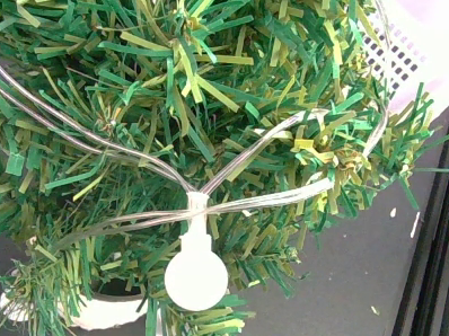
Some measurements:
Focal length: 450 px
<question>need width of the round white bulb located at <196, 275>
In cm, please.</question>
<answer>Roughly 1.5 centimetres.</answer>
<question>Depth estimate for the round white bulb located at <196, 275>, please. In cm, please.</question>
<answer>Depth: 10.8 centimetres.</answer>
